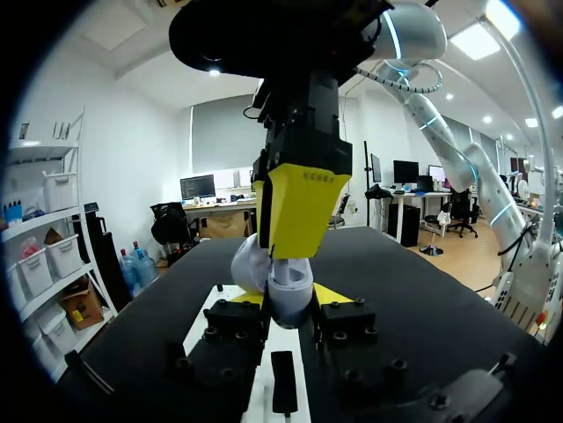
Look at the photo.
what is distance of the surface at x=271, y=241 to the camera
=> around 0.07 m
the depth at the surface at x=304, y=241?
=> around 0.07 m
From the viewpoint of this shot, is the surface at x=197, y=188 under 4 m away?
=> yes
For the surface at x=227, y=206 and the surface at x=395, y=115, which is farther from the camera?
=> the surface at x=395, y=115
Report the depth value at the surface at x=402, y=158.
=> around 2.69 m
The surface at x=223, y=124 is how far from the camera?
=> around 2.65 m
